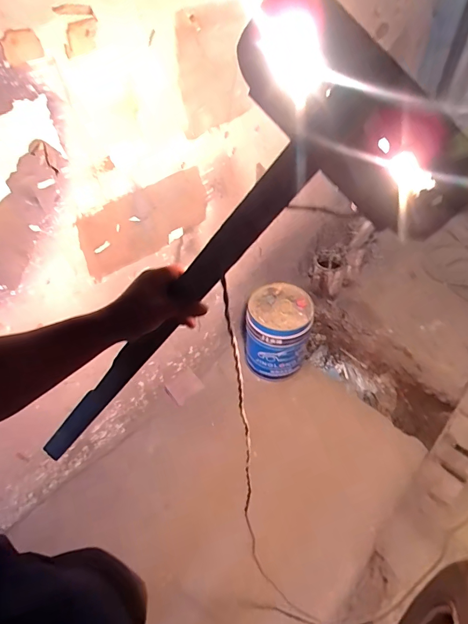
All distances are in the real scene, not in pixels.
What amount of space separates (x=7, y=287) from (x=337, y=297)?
149.7 centimetres

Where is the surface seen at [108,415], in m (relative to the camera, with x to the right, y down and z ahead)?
(-0.461, 0.382, 1.359)

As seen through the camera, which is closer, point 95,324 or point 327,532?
point 95,324

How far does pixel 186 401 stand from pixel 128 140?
3.440 feet

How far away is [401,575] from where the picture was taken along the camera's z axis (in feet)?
3.807

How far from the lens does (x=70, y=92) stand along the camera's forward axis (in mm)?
680

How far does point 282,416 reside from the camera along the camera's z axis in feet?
4.946

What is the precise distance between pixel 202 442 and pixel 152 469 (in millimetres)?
209

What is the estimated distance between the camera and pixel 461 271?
2042 mm

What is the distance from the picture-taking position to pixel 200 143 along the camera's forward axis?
1020mm

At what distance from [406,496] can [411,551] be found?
179 mm

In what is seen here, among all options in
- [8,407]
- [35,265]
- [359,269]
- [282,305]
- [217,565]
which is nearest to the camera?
[8,407]

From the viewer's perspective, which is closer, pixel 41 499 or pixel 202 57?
pixel 202 57

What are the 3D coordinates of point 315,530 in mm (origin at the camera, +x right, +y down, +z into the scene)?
(270, 722, 1221)

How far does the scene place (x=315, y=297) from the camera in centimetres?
195.5

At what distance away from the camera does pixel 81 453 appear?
1348 millimetres

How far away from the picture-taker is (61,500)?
4.269 ft

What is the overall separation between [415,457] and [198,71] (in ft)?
4.962

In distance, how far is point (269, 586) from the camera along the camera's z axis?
1.141 meters

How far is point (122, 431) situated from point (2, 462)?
456mm

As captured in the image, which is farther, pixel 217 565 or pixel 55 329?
pixel 217 565

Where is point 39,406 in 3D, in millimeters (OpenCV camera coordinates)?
(-570, 277, 1087)

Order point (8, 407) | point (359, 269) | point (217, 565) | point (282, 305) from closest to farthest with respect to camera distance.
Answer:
point (8, 407) < point (217, 565) < point (282, 305) < point (359, 269)
